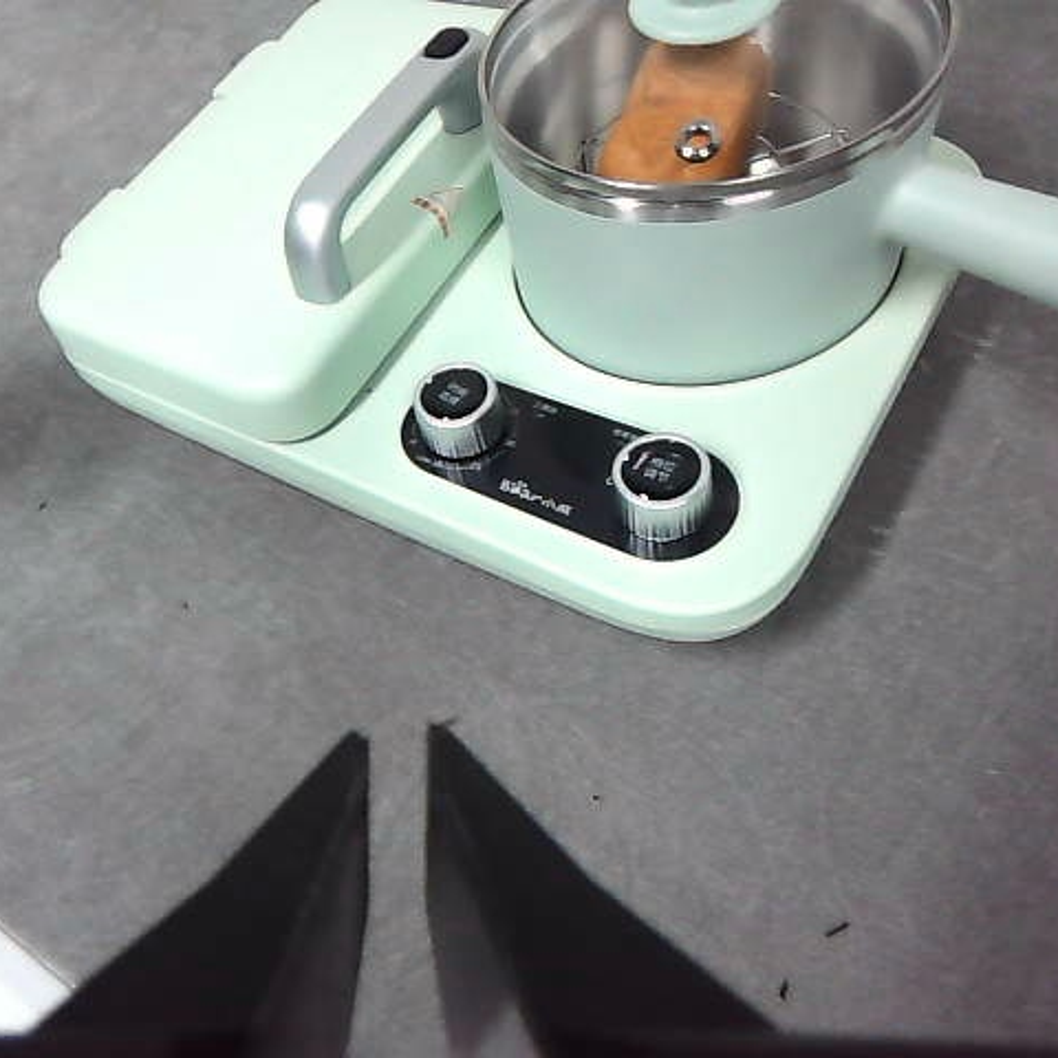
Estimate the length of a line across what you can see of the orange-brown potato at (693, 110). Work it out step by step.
Actual size ≈ 5.0 cm
Endpoints: (624, 110), (765, 110)
Size in the image = 765 - 624 = 141 px
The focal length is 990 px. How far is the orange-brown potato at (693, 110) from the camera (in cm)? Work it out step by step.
Distance = focal length · actual size / size in the image = 990 · 5.0 / 141 = 35.1 cm
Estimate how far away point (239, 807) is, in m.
0.389
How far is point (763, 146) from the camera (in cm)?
37.8
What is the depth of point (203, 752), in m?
0.406
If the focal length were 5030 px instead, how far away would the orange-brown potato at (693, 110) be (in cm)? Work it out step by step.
Distance = focal length · actual size / size in the image = 5030 · 5.0 / 141 = 178.4 cm
